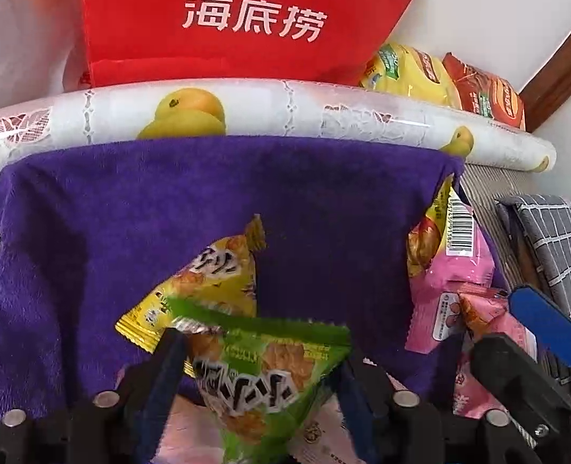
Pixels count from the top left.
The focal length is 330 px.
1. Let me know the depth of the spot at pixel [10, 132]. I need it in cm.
~13.2 cm.
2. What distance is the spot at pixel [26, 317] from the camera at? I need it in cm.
~11.3 cm.
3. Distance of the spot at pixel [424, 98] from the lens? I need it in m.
~0.308 m.
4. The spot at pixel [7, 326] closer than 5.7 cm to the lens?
No.
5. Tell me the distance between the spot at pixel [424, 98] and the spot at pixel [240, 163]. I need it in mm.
~229 mm.
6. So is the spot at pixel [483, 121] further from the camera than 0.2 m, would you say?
Yes.
